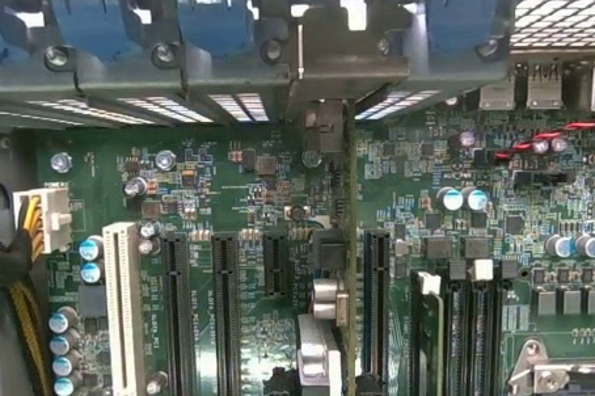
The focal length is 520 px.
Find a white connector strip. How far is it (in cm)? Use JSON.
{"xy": [121, 234], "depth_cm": 19.6}
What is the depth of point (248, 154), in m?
0.21
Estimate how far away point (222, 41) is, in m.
0.09
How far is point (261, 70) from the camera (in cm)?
9.9
